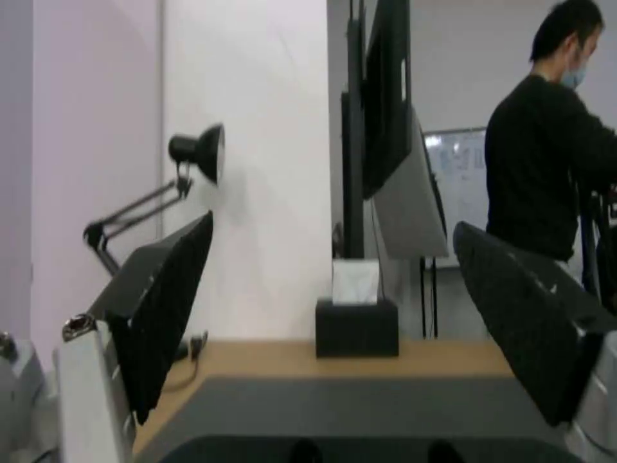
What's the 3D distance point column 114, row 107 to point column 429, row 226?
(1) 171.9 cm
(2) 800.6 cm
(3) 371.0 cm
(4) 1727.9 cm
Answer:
1
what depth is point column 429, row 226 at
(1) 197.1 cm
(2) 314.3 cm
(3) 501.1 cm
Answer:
1
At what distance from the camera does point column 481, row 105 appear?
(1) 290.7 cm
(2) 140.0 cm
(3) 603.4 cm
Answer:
1
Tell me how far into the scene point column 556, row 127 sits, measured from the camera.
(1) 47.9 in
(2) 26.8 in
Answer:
1
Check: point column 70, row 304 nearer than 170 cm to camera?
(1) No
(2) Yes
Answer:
2
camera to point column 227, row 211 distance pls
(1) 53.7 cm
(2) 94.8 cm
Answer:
2
